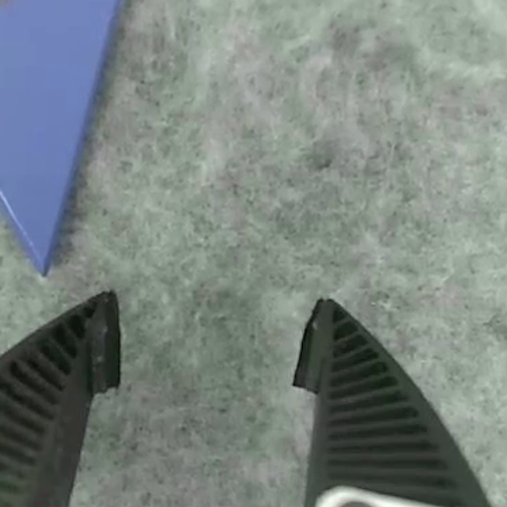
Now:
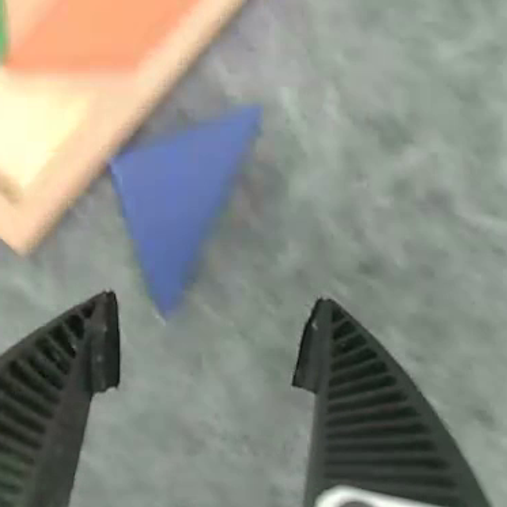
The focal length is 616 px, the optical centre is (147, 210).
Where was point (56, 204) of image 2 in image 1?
out of view
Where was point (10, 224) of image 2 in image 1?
out of view
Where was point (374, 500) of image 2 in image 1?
on the gripper
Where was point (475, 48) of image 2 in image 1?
out of view
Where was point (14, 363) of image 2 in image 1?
on the gripper
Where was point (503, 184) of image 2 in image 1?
[472, 20]
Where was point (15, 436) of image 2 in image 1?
on the gripper
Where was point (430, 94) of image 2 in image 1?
out of view
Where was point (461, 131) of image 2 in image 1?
out of view
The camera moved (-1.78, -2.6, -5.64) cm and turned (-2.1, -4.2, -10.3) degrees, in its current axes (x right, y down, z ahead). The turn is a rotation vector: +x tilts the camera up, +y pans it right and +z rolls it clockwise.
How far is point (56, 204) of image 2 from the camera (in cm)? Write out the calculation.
Same point in image 1: out of view, so can't triangulate
Depth ≈ 16.7 cm
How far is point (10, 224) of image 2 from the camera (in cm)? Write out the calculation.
Same point in image 1: out of view, so can't triangulate
Depth ≈ 16.6 cm
